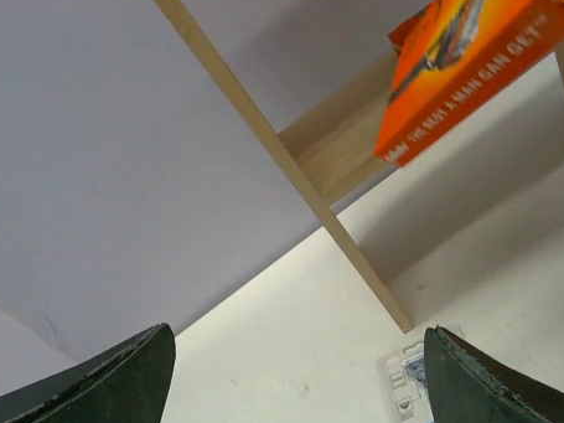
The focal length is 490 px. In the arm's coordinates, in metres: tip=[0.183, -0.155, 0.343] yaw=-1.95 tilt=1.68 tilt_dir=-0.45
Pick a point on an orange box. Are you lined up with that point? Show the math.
Orange box: at (491, 25)
Where the gripper would land if lowered straight down: below the image
Error right in the image ≈ 0.094 m
Error up in the image ≈ 0.142 m
Image right, in the arm's axes = (cos(yaw), sin(yaw)) = (cos(-1.95), sin(-1.95)) = (-0.370, -0.929)
Image up, in the arm's axes = (-sin(yaw), cos(yaw)) = (0.929, -0.370)
Move = error right * image right + error up * image up = 0.094 * (-0.370, -0.929) + 0.142 * (0.929, -0.370) = (0.097, -0.140) m
New position = tip + move = (0.183, -0.155) + (0.097, -0.140) = (0.280, -0.295) m
Distance to move = sqrt(0.097^2 + (-0.140)^2) = 0.170 m
Lined up (within 0.02 m)? 0.170 >= 0.02, so no
